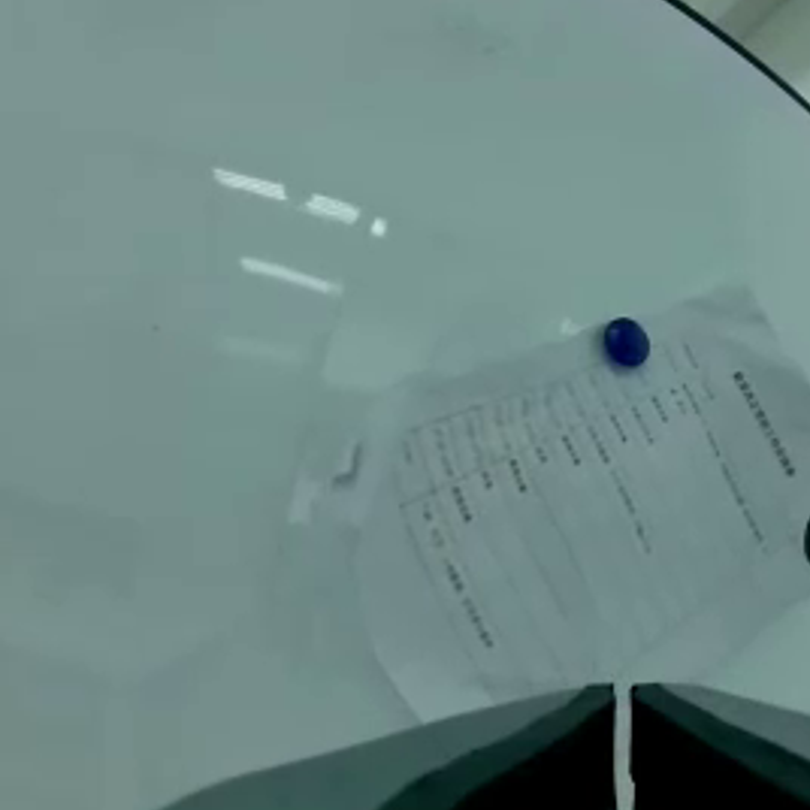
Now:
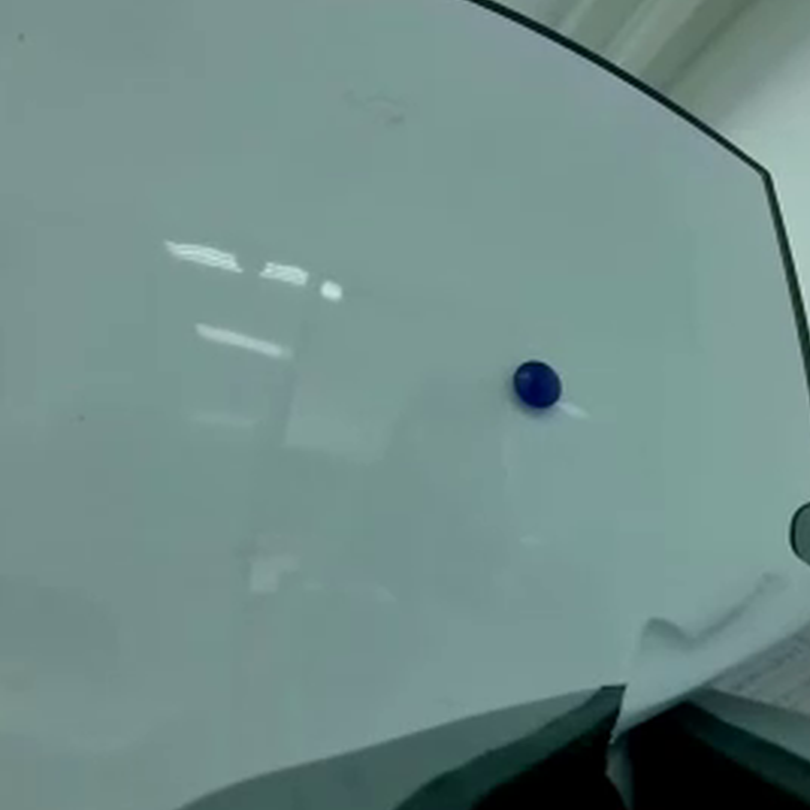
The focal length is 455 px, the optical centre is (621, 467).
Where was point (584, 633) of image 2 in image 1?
[626, 601]
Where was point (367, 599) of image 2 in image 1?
[410, 550]
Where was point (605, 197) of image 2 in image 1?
[681, 149]
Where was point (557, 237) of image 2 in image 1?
[629, 186]
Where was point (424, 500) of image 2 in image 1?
[476, 450]
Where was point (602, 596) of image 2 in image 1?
[647, 565]
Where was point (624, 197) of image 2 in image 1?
[699, 151]
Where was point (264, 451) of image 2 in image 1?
[312, 388]
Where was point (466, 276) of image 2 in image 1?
[534, 219]
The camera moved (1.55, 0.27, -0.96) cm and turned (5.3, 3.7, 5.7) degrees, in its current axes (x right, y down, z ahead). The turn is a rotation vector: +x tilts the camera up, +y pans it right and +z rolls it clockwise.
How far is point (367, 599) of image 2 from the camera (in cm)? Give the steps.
Same point in image 1: (410, 550)
Lens distortion: too large to triangulate
Estimated depth ≈ 18.5 cm
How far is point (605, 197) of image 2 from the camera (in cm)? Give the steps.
Same point in image 1: (681, 149)
Lens distortion: too large to triangulate
Estimated depth ≈ 35.9 cm
